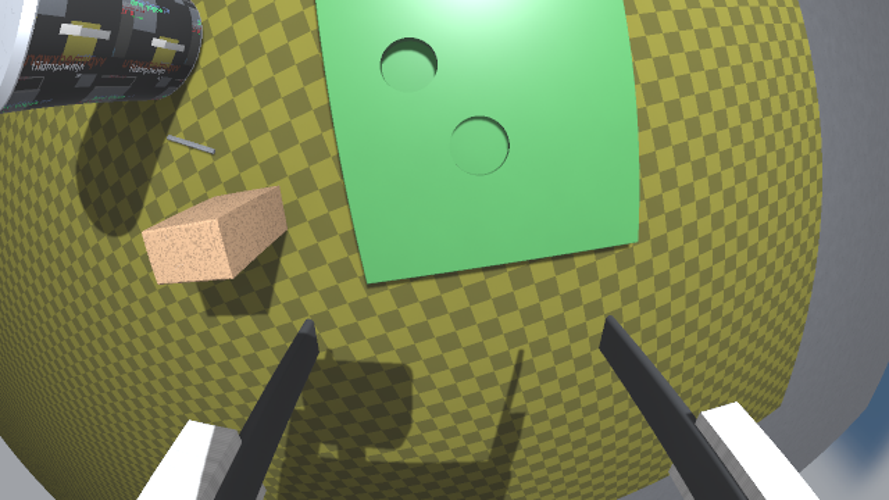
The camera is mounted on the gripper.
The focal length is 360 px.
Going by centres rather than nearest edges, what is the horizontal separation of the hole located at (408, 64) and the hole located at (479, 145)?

about 5.3 cm

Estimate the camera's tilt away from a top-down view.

about 21°

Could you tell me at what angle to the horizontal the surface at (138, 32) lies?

about 90°

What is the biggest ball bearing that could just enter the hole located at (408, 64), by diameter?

about 2.8 cm

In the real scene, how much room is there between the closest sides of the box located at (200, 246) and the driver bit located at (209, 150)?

about 2.5 cm

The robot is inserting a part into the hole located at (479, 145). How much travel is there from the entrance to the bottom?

about 0.3 cm

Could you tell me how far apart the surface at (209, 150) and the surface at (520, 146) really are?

about 17.2 cm

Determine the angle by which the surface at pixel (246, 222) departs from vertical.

about 0°

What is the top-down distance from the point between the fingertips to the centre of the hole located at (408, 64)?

about 10.2 cm

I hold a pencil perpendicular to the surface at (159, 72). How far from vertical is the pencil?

about 90°

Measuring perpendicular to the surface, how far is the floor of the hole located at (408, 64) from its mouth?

about 0.9 cm

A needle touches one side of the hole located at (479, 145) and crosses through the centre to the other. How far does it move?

about 3.0 cm

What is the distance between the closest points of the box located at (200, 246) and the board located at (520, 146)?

about 4.0 cm

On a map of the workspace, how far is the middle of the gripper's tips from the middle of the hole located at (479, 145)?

about 6.1 cm

